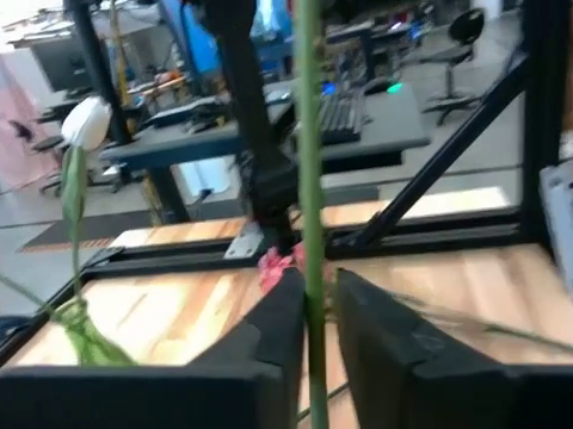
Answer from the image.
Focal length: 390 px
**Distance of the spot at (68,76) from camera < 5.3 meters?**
Yep

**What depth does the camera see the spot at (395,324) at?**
0.07 meters

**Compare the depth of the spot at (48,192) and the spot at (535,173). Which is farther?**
The spot at (48,192)

